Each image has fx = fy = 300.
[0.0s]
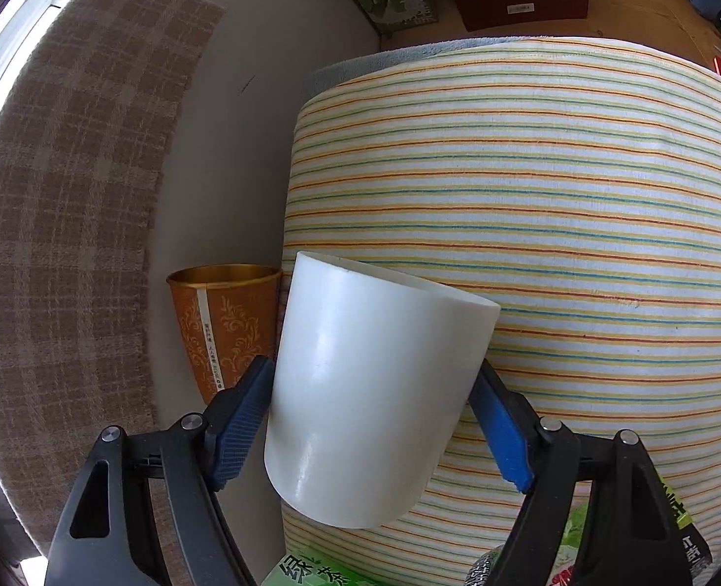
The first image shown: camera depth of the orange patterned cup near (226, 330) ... 5.2 inches
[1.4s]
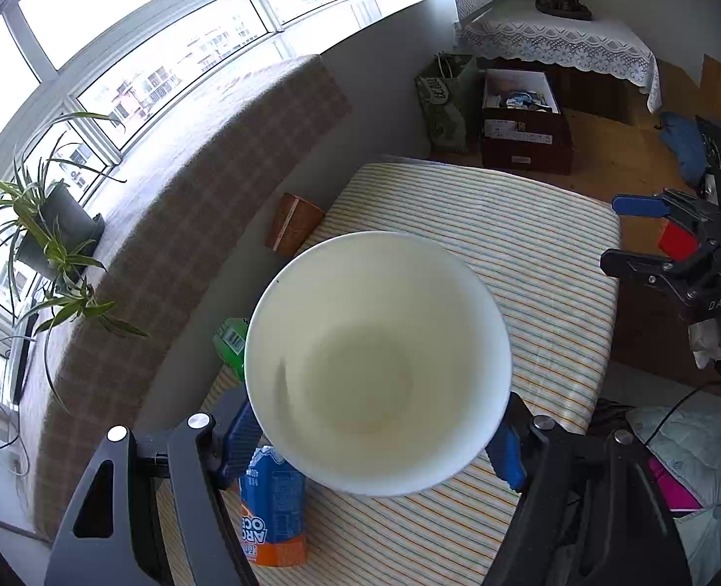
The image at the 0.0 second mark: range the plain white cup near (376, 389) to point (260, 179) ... 7.5 inches
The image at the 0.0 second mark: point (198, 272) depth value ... 6.1 inches
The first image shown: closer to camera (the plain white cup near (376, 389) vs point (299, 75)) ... the plain white cup near (376, 389)
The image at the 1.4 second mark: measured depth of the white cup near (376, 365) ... 3.6 inches
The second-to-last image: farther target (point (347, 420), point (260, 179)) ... point (260, 179)
